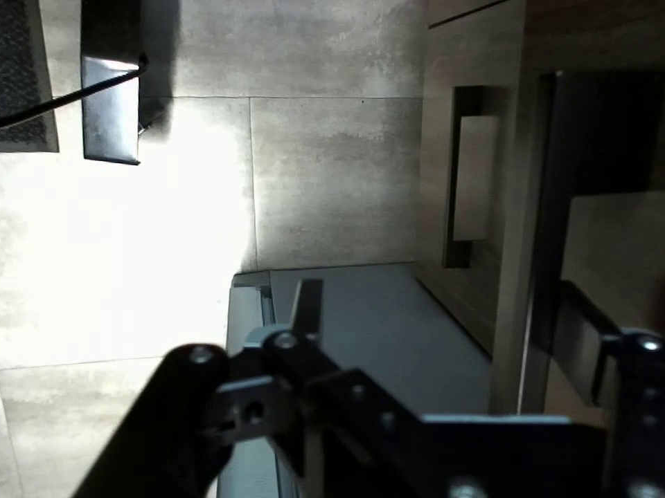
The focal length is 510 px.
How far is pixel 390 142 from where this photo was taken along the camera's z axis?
2.925ft

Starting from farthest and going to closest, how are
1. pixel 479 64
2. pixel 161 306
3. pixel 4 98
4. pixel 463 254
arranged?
pixel 161 306
pixel 4 98
pixel 463 254
pixel 479 64

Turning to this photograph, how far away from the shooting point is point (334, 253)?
0.933 meters

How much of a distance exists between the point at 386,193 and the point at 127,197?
44.2cm

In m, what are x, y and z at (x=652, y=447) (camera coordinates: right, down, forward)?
(0.050, 0.031, 0.079)

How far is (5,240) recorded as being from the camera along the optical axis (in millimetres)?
829

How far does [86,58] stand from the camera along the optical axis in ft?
2.089

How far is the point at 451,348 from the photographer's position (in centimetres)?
63.5

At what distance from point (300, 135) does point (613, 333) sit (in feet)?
2.539

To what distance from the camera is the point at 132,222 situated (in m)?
0.855

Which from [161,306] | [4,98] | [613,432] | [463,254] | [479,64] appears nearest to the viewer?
[613,432]

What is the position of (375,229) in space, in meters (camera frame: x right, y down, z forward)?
(0.078, -0.036, 0.933)

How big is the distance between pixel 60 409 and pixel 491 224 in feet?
2.707

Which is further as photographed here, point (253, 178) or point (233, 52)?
point (253, 178)

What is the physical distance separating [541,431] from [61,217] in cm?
88.6

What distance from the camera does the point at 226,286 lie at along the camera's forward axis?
91.6cm

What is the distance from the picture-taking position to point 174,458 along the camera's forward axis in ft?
0.275

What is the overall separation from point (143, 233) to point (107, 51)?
31.8 cm

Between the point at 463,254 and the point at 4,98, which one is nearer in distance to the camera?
the point at 463,254

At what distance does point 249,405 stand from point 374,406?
0.037 meters

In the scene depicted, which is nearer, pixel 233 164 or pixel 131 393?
pixel 233 164

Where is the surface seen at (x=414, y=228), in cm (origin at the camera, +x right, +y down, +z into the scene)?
(15.3, -3.8, 94.6)

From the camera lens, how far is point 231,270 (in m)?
0.909
